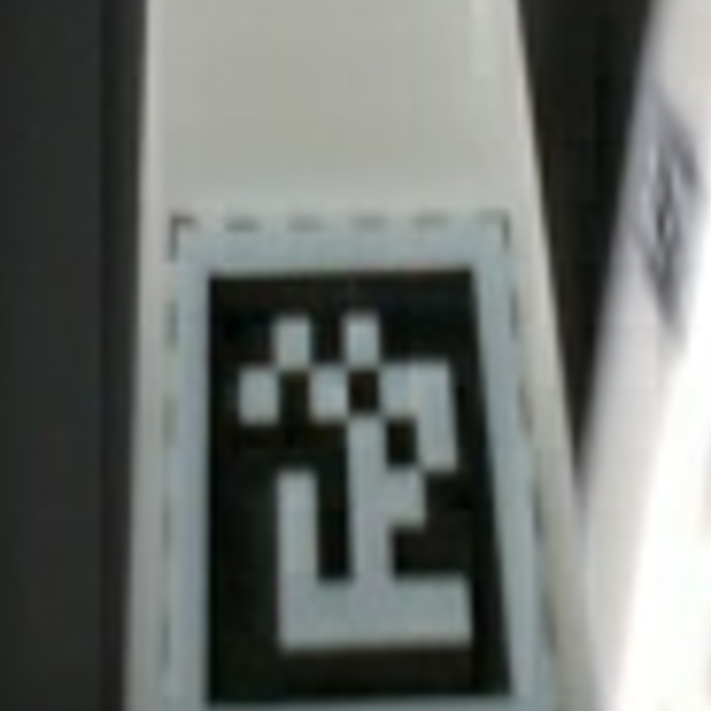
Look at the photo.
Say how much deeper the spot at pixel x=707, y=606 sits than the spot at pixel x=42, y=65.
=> By about 1.3 inches.
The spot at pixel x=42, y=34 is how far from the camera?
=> Depth: 8.9 inches.
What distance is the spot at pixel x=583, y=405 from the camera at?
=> Depth: 10.5 inches.
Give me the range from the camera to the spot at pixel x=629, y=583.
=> The depth is 10.0 inches.
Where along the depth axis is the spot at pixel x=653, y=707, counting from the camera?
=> 10.1 inches or so.
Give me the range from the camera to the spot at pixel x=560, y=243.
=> 10.0 inches.
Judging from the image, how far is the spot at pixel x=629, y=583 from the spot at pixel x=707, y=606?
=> roughly 0.8 inches
